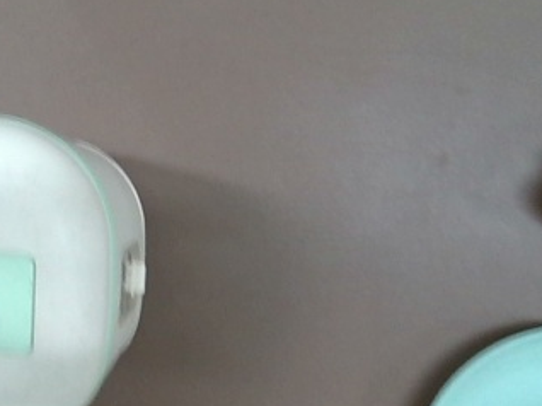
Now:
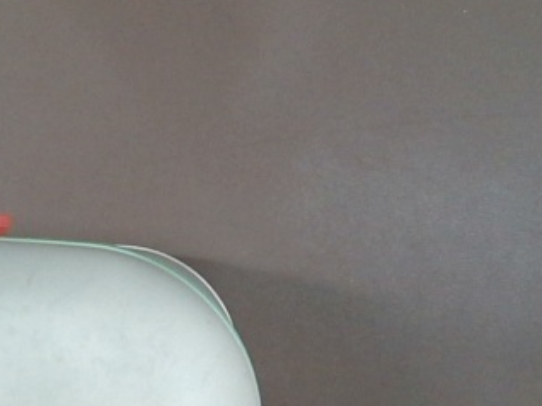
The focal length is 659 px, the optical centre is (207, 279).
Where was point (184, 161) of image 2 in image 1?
[117, 78]
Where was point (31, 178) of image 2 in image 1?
out of view
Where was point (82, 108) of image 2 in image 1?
[40, 33]
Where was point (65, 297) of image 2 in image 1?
out of view
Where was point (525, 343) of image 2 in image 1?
[380, 237]
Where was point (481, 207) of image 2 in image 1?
[351, 125]
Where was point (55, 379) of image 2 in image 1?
out of view
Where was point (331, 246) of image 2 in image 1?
[229, 151]
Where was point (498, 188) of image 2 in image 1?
[365, 110]
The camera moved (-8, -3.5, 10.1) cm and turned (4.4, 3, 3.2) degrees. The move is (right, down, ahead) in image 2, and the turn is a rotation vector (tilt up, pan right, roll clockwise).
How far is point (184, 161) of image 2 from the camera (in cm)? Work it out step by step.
Same point in image 1: (117, 78)
Lens distortion: small
Corrected for the turn = (117, 78) rotated by (-4.4, -3, -3.2) degrees = (74, 137)
Parallax in x = 74 − 184 = -110 px
Pixels from centre = 74 − 207 = -133 px
Depth = (focal length × move right − pixels from centre × move ahead) / parallax = (659 × (-8) − (-133) × 10.1) / (-110) = (-5272 − (-1343.3)) / (-110) = -3928.7 / (-110) = 35.7 cm
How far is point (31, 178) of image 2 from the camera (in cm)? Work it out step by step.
Same point in image 1: out of view, so can't triangulate
Depth by eye ≈ 35.5 cm
